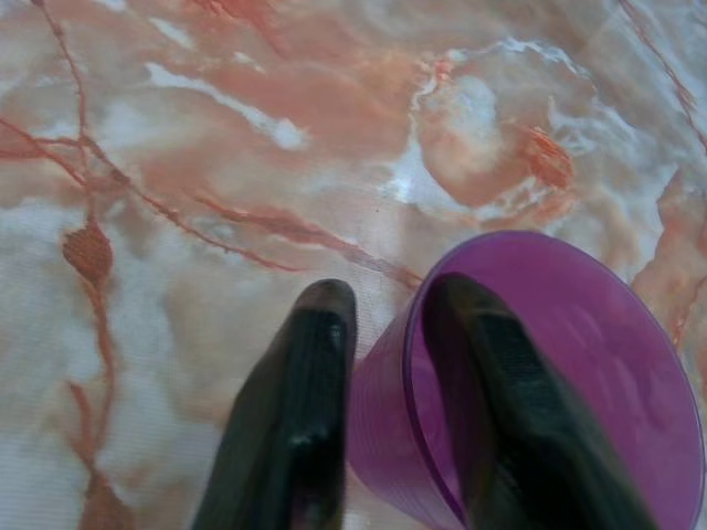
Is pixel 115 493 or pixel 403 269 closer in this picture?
pixel 115 493

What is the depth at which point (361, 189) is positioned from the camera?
19.9 cm

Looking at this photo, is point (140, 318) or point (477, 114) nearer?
point (140, 318)

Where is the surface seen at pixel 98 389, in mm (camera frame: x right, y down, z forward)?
(-78, 37, 131)

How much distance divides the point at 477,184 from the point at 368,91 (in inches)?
2.89

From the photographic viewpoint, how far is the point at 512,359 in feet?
0.221

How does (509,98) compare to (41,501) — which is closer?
(41,501)

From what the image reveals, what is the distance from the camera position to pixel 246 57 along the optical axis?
21.0 centimetres

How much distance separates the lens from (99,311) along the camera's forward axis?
5.52 inches

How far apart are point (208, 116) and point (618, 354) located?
0.173m

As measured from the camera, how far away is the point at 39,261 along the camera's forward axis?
5.54 inches

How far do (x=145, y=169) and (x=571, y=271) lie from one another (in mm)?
151

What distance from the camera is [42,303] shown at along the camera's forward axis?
136mm

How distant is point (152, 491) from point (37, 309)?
6.5cm

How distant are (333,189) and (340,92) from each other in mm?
60

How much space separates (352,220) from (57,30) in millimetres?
143

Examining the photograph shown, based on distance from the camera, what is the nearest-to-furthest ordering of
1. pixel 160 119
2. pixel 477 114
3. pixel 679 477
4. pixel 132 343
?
pixel 679 477 < pixel 132 343 < pixel 160 119 < pixel 477 114

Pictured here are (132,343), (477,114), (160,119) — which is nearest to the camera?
(132,343)

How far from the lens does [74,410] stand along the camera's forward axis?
127mm

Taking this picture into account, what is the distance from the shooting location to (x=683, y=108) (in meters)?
0.340

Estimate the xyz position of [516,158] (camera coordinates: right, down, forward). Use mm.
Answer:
(85, -59, 246)

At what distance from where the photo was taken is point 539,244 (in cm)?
12.6

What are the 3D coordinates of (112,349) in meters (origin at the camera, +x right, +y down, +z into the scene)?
(-0.077, 0.026, 0.137)
